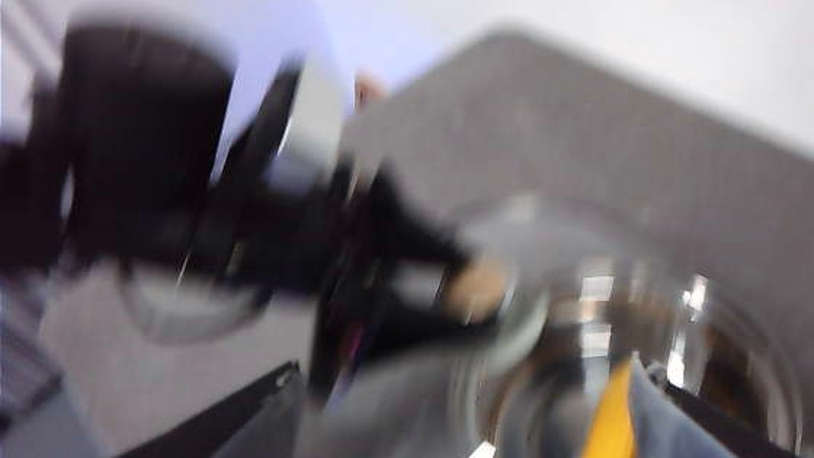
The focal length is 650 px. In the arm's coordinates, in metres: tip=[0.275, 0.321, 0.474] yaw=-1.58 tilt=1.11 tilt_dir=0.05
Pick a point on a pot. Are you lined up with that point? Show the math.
Pot: pixel (727, 342)
Spot straight below the gripper: below the image
Gap right in the image ≈ 0.154 m
Gap up in the image ≈ 0.215 m
Image right, in the arm's axes = (cos(yaw), sin(yaw)) = (cos(-1.58), sin(-1.58)) = (-0.009, -1.000)
Image up, in the arm's axes = (-sin(yaw), cos(yaw)) = (1.000, -0.009)
Move = gap right · image right + gap up · image up = 0.154 · (-0.009, -1.000) + 0.215 · (1.000, -0.009) = (0.214, -0.156) m
Goal = tip + move = (0.275, 0.321) + (0.214, -0.156) = (0.489, 0.165) m
Distance to move = √(0.214² + (-0.156)²) = 0.265 m
Lined up (within 0.02 m)? 0.265 ≥ 0.02, so no
